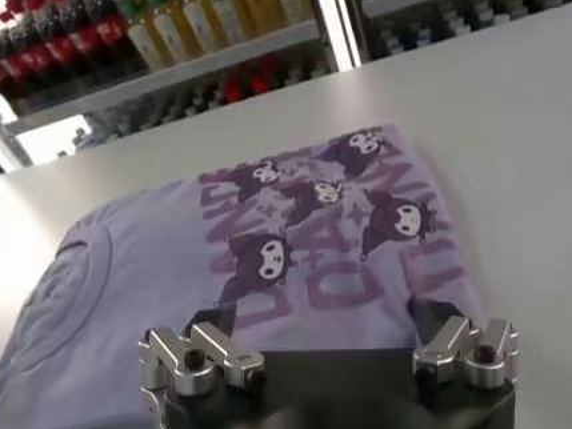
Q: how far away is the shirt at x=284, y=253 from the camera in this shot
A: The shirt at x=284, y=253 sits about 27.7 centimetres away.
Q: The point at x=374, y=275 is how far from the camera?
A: I'd say 24.7 centimetres.
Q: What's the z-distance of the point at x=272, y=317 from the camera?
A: The point at x=272, y=317 sits about 25.4 centimetres away.
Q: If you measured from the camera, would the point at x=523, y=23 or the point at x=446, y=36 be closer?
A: Going with the point at x=523, y=23.
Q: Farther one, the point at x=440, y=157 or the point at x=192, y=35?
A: That's the point at x=192, y=35.
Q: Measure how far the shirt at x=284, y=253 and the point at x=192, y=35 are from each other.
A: About 91.1 centimetres.
